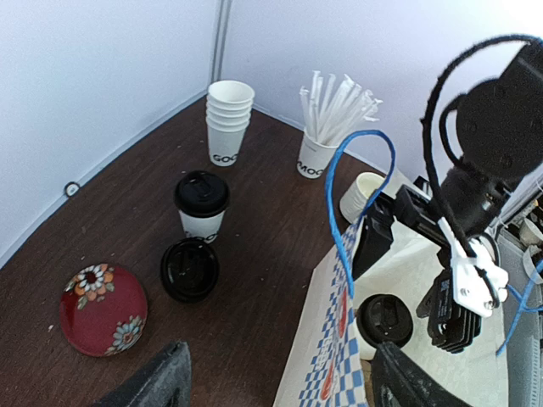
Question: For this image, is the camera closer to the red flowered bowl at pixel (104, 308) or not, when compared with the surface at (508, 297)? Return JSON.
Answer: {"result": true}

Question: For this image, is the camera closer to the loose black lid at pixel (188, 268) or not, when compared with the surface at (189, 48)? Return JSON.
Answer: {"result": true}

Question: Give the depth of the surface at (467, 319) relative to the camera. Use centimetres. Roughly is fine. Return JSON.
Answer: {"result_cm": 15}

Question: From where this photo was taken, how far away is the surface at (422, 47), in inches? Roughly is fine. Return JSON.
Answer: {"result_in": 21}

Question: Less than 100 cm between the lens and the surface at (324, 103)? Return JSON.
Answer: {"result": true}

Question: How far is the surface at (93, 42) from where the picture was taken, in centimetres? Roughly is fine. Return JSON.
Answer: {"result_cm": 39}

